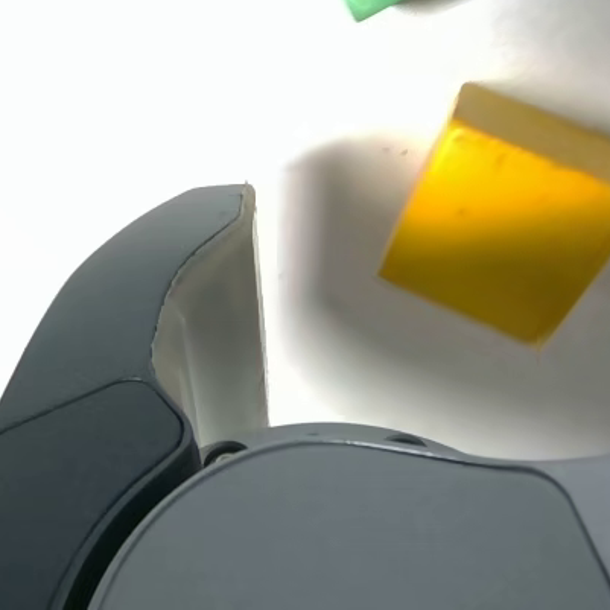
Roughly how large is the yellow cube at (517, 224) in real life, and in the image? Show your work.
True size: about 5.2 cm
Edge pixels: (476, 318), (564, 120)
Apparent size = sqrt((564 - 476)^2 + (318 - 120)^2) = 217 px
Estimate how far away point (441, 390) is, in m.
0.19
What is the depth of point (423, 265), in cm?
13.4
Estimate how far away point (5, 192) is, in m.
0.22
